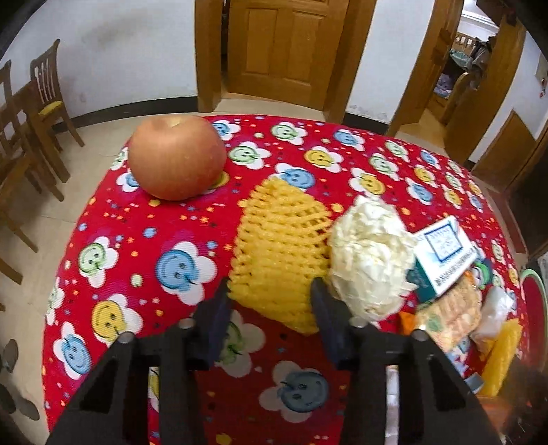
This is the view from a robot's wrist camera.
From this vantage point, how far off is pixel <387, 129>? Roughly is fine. about 129 cm
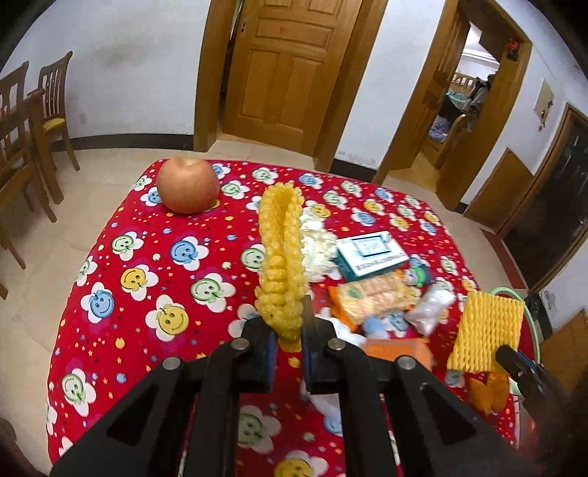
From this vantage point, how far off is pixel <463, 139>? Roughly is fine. about 155 cm
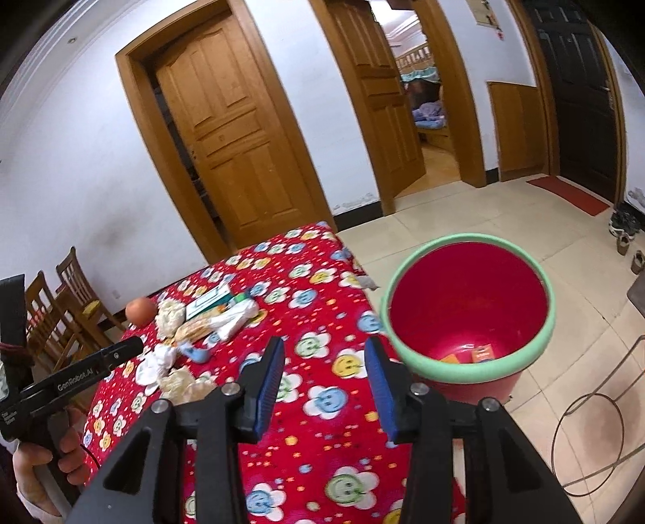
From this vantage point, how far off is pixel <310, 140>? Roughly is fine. about 135 cm
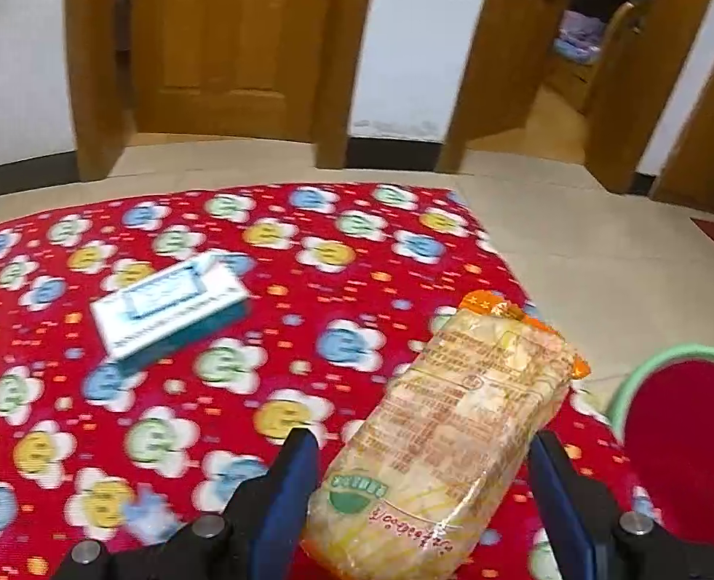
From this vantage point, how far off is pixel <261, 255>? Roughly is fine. about 32 cm
